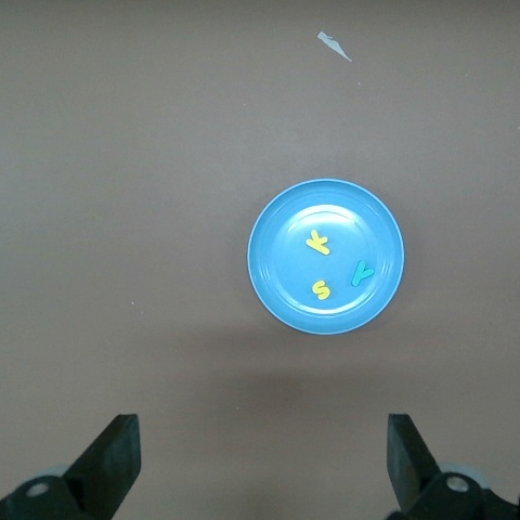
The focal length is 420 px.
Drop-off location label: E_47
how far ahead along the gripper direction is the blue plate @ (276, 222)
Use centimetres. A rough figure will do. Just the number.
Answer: 39
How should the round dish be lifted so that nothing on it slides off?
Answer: Keep it level, gripping the rim
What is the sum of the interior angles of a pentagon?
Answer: The interior angles of a pentagon add up to 540 degrees.
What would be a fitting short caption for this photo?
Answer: Three letters on a blue plate
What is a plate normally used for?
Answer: Serving or holding food
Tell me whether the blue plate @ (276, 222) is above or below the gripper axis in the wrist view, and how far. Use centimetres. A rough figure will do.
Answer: 8 up
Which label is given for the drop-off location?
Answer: The drop-off location is labelled E_47.
